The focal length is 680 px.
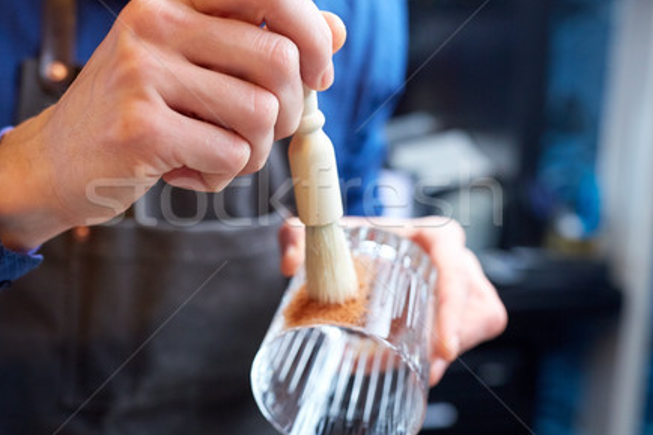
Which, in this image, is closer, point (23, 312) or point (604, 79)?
point (23, 312)

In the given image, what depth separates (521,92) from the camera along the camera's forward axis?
137 centimetres

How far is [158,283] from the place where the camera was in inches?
23.4

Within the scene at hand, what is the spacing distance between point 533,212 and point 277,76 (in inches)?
47.4

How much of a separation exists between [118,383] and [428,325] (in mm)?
317

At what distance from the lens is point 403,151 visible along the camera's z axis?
1317mm

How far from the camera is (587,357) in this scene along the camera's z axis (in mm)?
1441

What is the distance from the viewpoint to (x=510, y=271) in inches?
48.8

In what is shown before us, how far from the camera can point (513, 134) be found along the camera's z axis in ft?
4.56

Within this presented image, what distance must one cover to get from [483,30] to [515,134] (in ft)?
0.71

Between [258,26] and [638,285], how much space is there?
3.78 feet

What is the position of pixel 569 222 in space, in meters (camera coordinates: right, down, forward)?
(0.48, 0.01, 1.37)

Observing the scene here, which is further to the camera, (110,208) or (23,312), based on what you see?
(23,312)

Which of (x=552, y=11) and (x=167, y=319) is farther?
(x=552, y=11)

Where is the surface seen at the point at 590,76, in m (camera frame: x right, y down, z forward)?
(0.53, -0.28, 1.39)

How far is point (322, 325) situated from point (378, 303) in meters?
0.04

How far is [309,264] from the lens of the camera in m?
0.34

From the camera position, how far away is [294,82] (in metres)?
0.30

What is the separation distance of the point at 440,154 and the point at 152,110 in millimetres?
1061

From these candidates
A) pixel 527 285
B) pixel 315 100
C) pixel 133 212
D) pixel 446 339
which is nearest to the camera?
pixel 315 100

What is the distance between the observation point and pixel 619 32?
4.36ft

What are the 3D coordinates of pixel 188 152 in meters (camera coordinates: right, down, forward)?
(-0.06, -0.03, 0.31)

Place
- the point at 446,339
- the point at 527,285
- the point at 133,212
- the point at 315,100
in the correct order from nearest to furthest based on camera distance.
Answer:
the point at 315,100 → the point at 446,339 → the point at 133,212 → the point at 527,285
